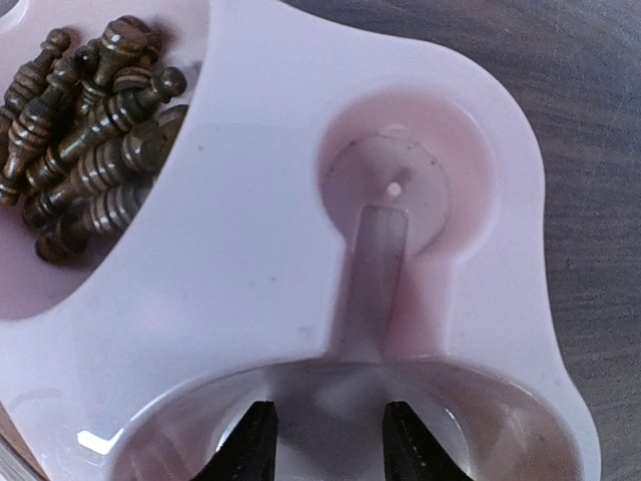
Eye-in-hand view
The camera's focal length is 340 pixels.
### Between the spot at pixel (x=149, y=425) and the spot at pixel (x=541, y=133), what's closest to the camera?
The spot at pixel (x=149, y=425)

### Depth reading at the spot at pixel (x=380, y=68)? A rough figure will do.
About 6 centimetres

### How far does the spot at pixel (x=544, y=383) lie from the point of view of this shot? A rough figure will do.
About 6 centimetres

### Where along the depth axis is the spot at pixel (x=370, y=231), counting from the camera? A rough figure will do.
About 8 centimetres

